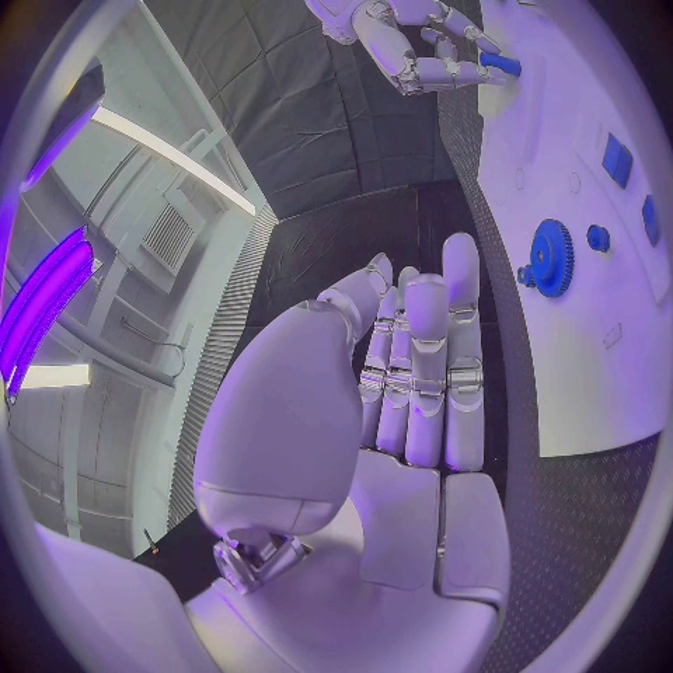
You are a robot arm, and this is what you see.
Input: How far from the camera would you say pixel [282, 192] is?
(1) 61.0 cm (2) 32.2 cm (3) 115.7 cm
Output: (3)
